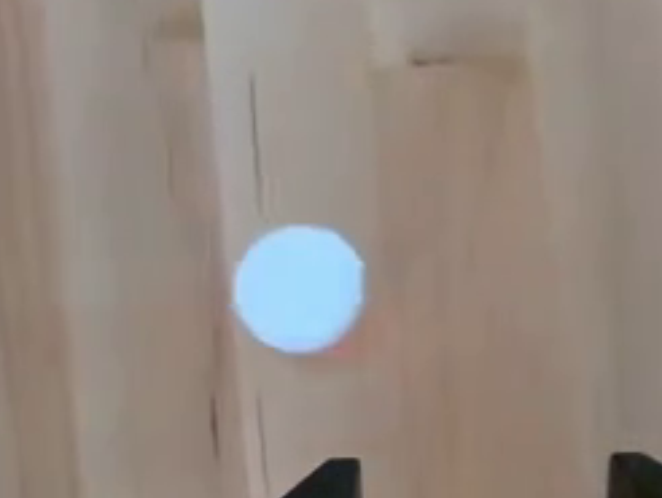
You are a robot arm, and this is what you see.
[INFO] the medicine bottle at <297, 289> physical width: 1 in
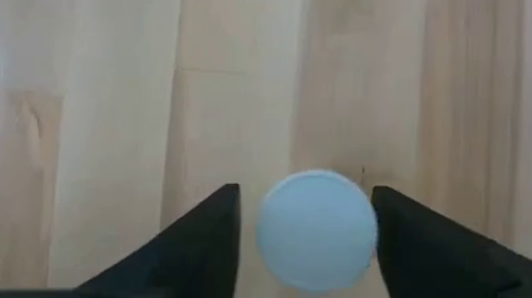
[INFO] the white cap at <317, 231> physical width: 1 in
